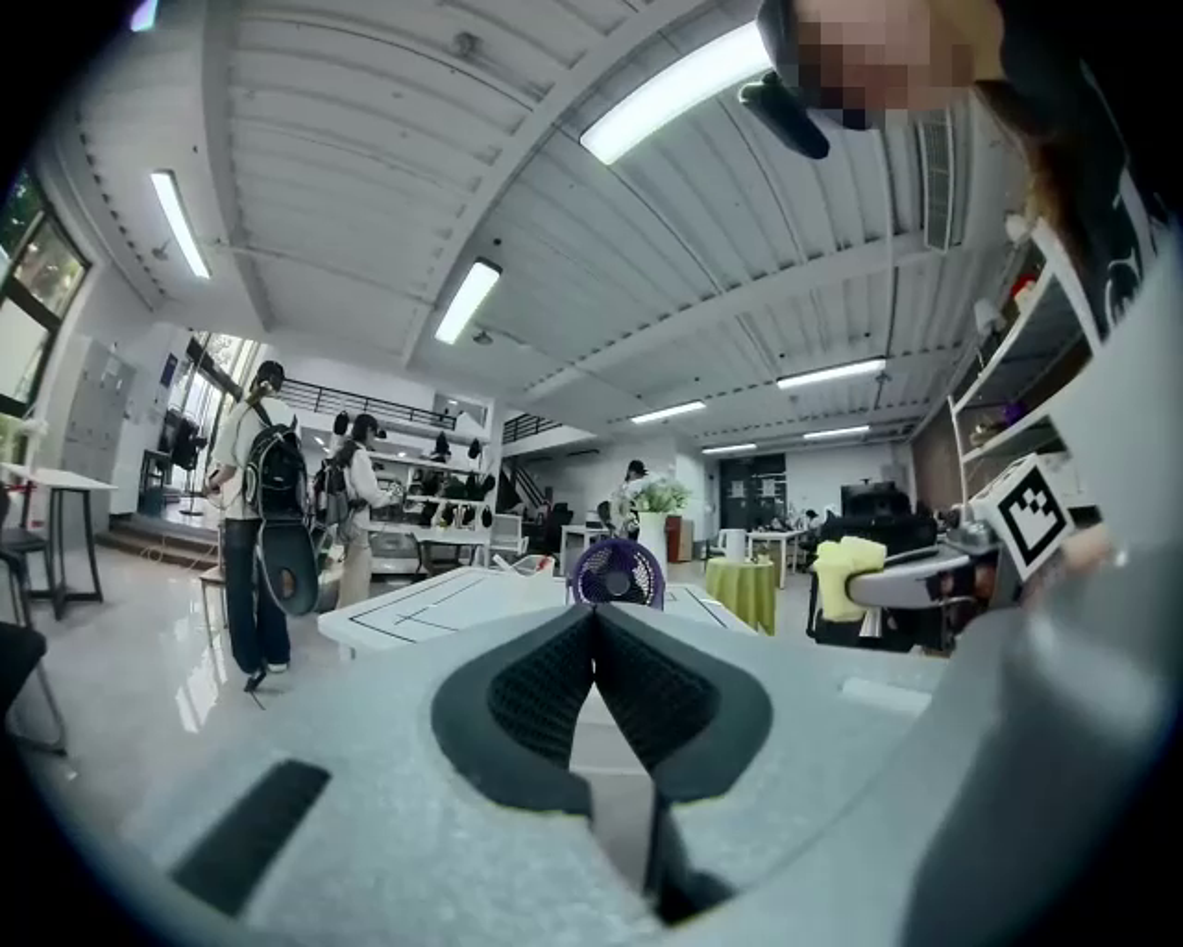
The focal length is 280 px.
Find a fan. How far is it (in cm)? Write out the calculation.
Location: (616, 576)
Edge pixels: (573, 567), (663, 575)
Apparent size = √((663 − 573)² + (575 − 567)²) = 90 px
Real size ≈ 15.0 cm
Distance = focal length × real size ÷ apparent size = 280 × 15.0 ÷ 90 = 46.7 cm
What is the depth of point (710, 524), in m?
5.162
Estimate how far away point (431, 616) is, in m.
0.473
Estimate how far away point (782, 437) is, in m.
4.561
